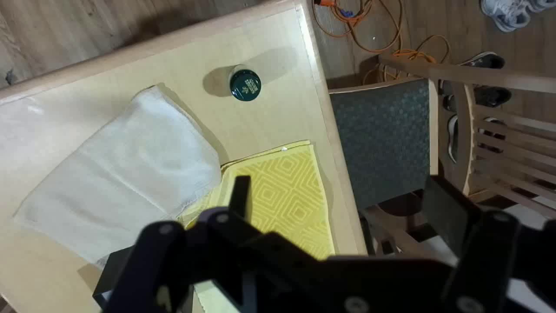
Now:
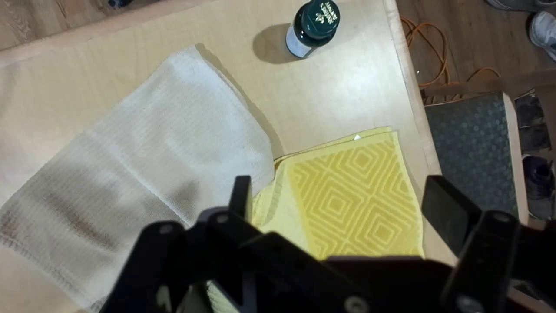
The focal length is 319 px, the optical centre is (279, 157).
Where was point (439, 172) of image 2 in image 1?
[346, 170]
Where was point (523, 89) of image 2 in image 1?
[442, 80]
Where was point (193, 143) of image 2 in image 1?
[161, 156]
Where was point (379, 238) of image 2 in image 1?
[296, 216]
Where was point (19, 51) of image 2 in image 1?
[18, 90]
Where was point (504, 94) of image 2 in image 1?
[430, 80]
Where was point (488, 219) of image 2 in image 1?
on the gripper
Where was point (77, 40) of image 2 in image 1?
[64, 81]
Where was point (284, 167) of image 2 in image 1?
[229, 171]
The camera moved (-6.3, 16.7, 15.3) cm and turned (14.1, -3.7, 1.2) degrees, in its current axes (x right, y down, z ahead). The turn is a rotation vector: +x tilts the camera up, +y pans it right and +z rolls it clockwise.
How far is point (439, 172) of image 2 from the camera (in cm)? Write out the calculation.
Match in image 1: (346, 170)
Lens distortion: small
Corrected for the turn = (346, 170) rotated by (-14.1, 3.7, -1.2) degrees = (372, 250)
Parallax in y = 250 − 172 = 78 px
Pixels from centre = 250 − 157 = 93 px
Depth = (focal length × move down − pixels from centre × move ahead) ÷ parallax = (319 × 16.7 − 93 × 15.3) ÷ 78 = (5327.3 − 1422.9) ÷ 78 = 3904.4 ÷ 78 = 50.1 cm
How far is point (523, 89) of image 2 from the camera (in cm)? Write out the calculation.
Match in image 1: (442, 80)
Lens distortion: small
Corrected for the turn = (442, 80) rotated by (-14.1, 3.7, -1.2) degrees = (463, 155)
Parallax in y = 155 − 89 = 66 px
Pixels from centre = 155 − 157 = -2 px
Depth = (focal length × move down − pixels from centre × move ahead) ÷ parallax = (319 × 16.7 − (-2) × 15.3) ÷ 66 = (5327.3 − (-30.6)) ÷ 66 = 5357.9 ÷ 66 = 81.2 cm
